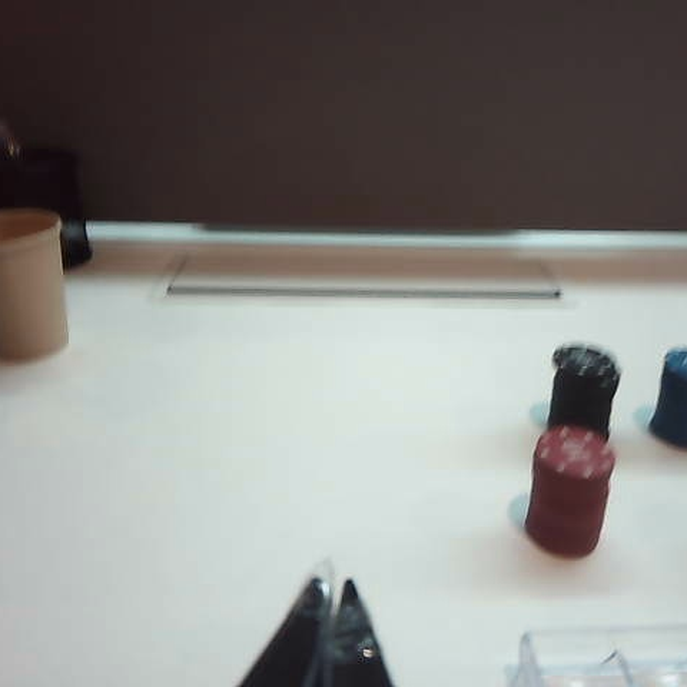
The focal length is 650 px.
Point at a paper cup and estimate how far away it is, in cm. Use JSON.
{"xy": [13, 281], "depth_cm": 45.4}
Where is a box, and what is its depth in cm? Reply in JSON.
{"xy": [610, 663], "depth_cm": 28.5}
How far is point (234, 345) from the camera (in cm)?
51.6
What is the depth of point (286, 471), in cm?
38.7
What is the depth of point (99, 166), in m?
0.659
